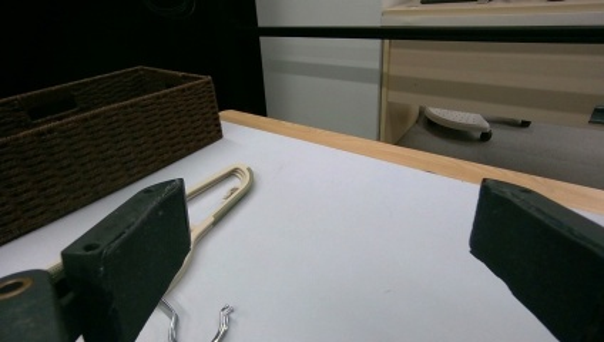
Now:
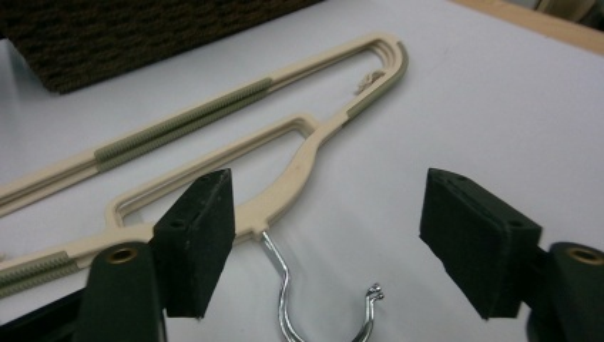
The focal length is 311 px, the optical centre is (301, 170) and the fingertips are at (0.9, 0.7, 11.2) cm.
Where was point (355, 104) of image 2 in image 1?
[219, 210]
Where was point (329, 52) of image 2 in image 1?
[204, 181]
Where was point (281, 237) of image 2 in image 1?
[172, 299]
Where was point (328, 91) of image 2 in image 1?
[204, 206]
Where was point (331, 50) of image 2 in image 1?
[205, 179]
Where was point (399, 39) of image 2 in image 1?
[248, 166]
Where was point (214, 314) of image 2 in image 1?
out of view
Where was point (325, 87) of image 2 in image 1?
[202, 203]
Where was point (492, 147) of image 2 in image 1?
[304, 217]
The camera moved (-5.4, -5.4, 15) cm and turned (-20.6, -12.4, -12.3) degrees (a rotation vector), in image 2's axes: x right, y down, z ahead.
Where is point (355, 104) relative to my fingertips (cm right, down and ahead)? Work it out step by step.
Match in image 1: (219, 210)
Lens distortion: small
With the camera's turn undone = (219, 210) rotated by (20.6, 12.4, 12.3) degrees = (293, 86)
Shift in x = 293 - 355 = -62 px
Pixels from centre = 293 - 301 = -8 px
Depth = (focal length * move right - pixels from centre * move ahead) / shift = (311 * (-5.4) - (-8) * 15) / (-62) = (-1679.4 - (-120)) / (-62) = -1559.4 / (-62) = 25.2 cm
Right of the camera = (x - centre x) * depth / focal length = (355 - 301) * 25.2 / 311 = 4.4 cm
Down from the camera = (y - centre y) * depth / focal length = (104 - 170) * 25.2 / 311 = -5.3 cm
From the fingertips = (right, down, depth) - fingertips = (4.4, -5.3, 25.2) - (0.9, 0.7, 11.2) = (3.5, -6.0, 14.0) cm
Is that point where the fingertips would close? no
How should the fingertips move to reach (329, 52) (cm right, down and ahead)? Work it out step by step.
Match in image 1: (204, 181)
Lens distortion: small
With the camera's turn undone = (204, 181) rotated by (20.6, 12.4, 12.3) degrees = (283, 53)
Shift in x = 283 - 329 = -46 px
Pixels from centre = 283 - 301 = -18 px
Depth = (focal length * move right - pixels from centre * move ahead) / shift = (311 * (-5.4) - (-18) * 15) / (-46) = (-1679.4 - (-270)) / (-46) = -1409.4 / (-46) = 30.6 cm
Right of the camera: about 2.8 cm
Down from the camera: about -11.8 cm
From the fingertips = (right, down, depth) - fingertips = (2.8, -11.8, 30.6) - (0.9, 0.7, 11.2) = (1.9, -12.5, 19.4) cm
Is that point where the fingertips would close? no
